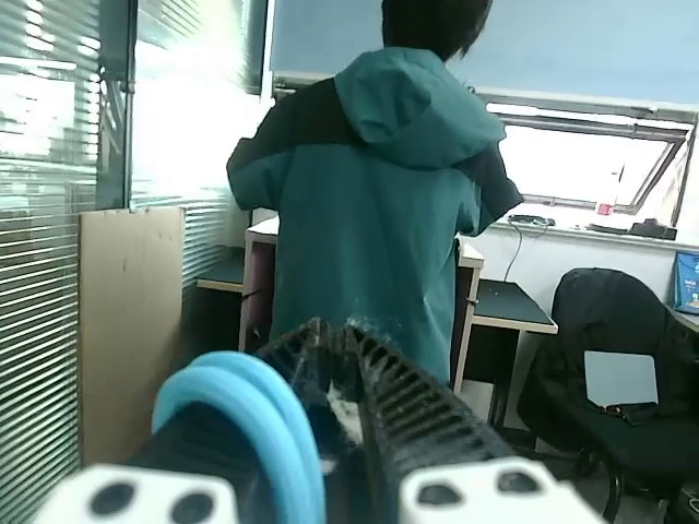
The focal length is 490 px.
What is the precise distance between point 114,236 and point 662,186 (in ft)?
6.666

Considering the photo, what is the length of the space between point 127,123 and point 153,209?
21.1 centimetres

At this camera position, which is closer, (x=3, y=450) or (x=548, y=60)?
(x=3, y=450)

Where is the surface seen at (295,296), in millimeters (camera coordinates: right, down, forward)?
(-115, 61, 876)

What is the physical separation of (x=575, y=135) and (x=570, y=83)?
0.268m

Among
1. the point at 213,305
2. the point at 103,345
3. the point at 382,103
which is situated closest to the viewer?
the point at 382,103

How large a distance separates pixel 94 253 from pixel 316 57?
3.915ft

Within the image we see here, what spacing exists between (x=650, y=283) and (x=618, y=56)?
0.890 m

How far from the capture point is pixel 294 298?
87.7 cm

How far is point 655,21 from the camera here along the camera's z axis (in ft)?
5.762

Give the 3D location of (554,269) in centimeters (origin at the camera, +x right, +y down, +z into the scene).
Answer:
(80.8, 2.8, 205.0)

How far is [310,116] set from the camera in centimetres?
81.4

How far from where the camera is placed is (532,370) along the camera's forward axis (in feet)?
6.163

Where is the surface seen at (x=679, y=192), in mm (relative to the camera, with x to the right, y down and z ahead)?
(1292, -282, 1993)

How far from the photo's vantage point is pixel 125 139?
1.088 meters

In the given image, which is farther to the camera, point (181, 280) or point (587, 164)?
point (587, 164)

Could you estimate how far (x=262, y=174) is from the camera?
852 millimetres

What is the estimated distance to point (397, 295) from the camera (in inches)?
32.98

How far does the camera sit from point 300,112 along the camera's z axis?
2.702 feet

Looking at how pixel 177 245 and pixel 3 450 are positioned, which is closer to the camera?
pixel 3 450

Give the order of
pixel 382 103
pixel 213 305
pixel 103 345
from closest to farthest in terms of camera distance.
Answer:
pixel 382 103
pixel 103 345
pixel 213 305

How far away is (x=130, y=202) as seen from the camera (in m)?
1.127

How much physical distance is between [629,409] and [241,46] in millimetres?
1806
